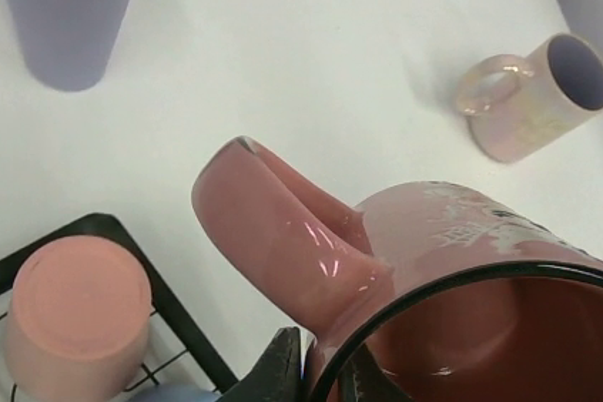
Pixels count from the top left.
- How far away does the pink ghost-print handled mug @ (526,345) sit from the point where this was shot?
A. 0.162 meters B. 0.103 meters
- A. 0.162 meters
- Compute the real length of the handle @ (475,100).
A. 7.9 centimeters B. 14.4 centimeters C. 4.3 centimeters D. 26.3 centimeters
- A. 7.9 centimeters
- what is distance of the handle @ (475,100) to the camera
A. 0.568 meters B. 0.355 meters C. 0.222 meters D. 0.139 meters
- A. 0.568 meters
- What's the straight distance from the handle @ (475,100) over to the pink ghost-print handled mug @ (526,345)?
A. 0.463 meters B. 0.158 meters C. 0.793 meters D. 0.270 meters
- A. 0.463 meters
